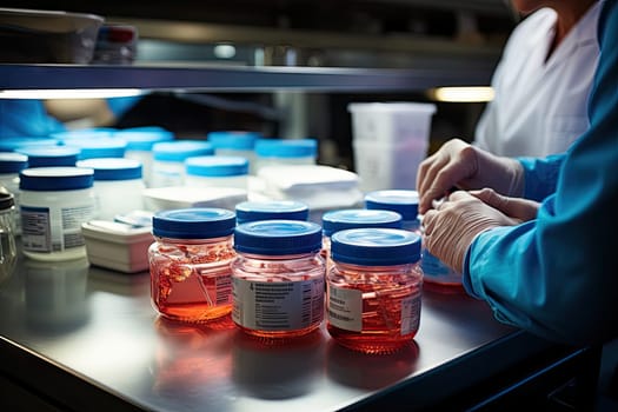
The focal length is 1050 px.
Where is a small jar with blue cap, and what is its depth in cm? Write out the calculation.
Pixel: (374, 288)
Opposite edges: (371, 353), (377, 227)
Apparent span = sqrt((377 - 371)^2 + (353 - 227)^2) = 126 px
Physical span ≈ 10.7 cm
Distance from the camera = focal length * physical span / apparent span = 1050 * 10.7 / 126 = 89.2 cm
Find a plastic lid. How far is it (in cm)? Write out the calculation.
Pixel: (376, 246)
Opposite edges: (331, 246), (419, 247)
Apparent span = sqrt((419 - 331)^2 + (247 - 246)^2) = 88 px
Physical span ≈ 7.5 cm
Distance from the camera = focal length * physical span / apparent span = 1050 * 7.5 / 88 = 89.5 cm
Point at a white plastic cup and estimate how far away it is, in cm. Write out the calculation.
Pixel: (390, 143)
Opposite edges: (376, 190), (401, 103)
Apparent span = sqrt((401 - 376)^2 + (190 - 103)^2) = 91 px
Physical span ≈ 12.1 cm
Distance from the camera = focal length * physical span / apparent span = 1050 * 12.1 / 91 = 139.6 cm
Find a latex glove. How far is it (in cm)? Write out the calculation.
Pixel: (466, 172)
Opposite edges: (417, 175), (523, 170)
Apparent span = sqrt((523 - 417)^2 + (175 - 170)^2) = 106 px
Physical span ≈ 11.6 cm
Distance from the camera = focal length * physical span / apparent span = 1050 * 11.6 / 106 = 114.9 cm
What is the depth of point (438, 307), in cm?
100.8
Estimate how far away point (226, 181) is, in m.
1.205
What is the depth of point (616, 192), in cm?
76.1
